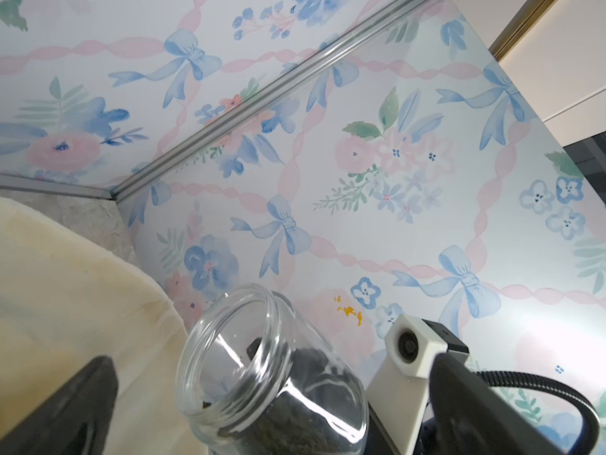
What do the fingertips have to move, sideways, up/down and forward/back, to reach the jar (cm)? Reply in plain English.
Reaching the jar means the fingers travel 0.1 cm left, 6.8 cm down and 3.4 cm forward.
